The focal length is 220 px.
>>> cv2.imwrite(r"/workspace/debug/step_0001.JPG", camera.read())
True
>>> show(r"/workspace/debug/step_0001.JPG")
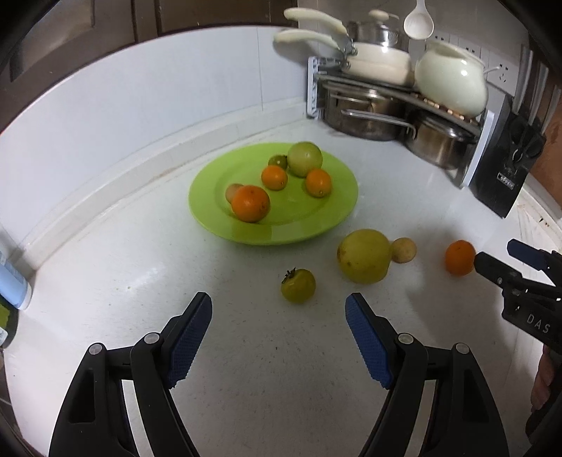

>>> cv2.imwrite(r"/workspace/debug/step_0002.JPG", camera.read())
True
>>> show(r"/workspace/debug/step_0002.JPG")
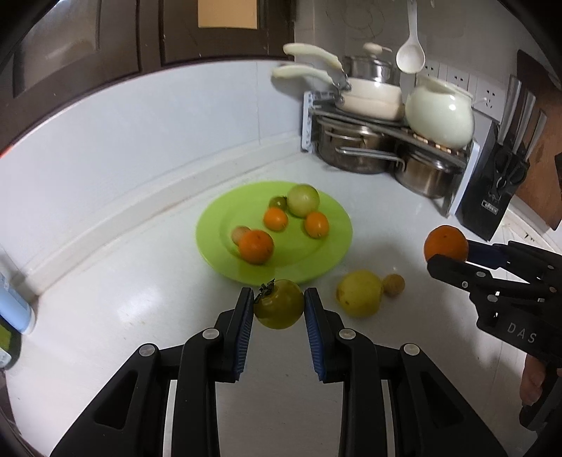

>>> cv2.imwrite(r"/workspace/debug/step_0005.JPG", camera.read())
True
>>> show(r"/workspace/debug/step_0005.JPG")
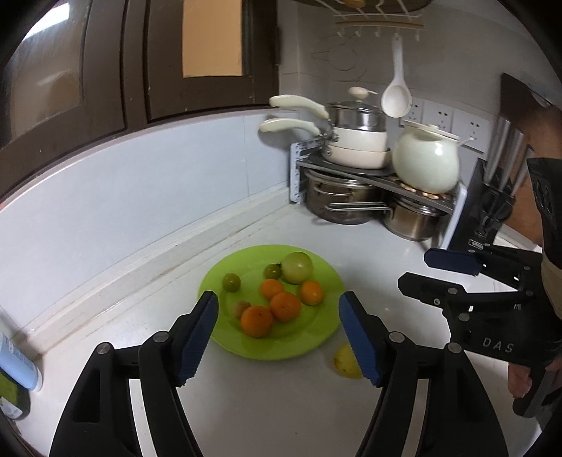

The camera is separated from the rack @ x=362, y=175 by 416 millimetres.
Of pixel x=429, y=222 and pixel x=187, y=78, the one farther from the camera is pixel x=429, y=222.
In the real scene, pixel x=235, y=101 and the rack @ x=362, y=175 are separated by 337 millimetres, point to point.
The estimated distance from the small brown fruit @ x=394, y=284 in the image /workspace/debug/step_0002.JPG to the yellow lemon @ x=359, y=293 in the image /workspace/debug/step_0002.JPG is 63 millimetres.
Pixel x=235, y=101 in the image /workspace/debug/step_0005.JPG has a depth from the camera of 421 millimetres.
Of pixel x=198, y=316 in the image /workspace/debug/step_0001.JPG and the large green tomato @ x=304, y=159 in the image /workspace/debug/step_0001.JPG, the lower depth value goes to pixel x=198, y=316 in the image /workspace/debug/step_0001.JPG.
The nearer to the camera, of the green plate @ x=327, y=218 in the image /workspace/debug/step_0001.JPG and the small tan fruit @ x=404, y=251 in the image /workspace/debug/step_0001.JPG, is the small tan fruit.
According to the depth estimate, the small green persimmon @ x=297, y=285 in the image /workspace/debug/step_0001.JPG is 170 millimetres from the camera.
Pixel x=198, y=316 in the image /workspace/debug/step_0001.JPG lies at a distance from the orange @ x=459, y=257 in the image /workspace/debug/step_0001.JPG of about 245 millimetres.
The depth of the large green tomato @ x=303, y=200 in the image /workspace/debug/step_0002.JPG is 309 millimetres.
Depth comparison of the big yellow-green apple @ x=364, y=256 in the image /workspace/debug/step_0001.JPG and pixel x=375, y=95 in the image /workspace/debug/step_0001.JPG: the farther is pixel x=375, y=95 in the image /workspace/debug/step_0001.JPG.
